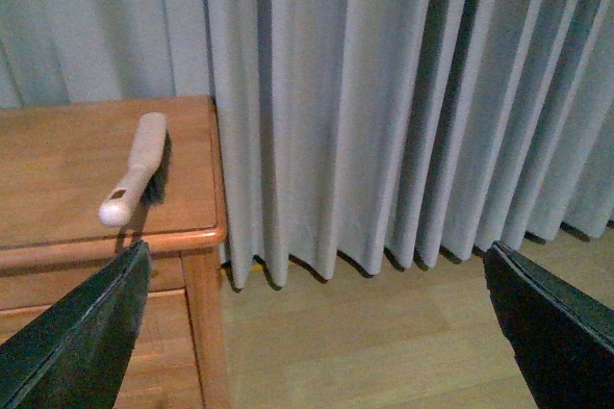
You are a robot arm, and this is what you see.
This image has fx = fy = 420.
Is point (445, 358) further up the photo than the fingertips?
no
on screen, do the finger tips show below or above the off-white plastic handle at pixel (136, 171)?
below
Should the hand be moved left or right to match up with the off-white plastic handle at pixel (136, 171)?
left
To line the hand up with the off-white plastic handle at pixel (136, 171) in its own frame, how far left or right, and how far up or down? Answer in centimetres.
16.2 to the left, then 15.6 down
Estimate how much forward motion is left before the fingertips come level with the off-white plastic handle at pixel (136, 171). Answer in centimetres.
29.9
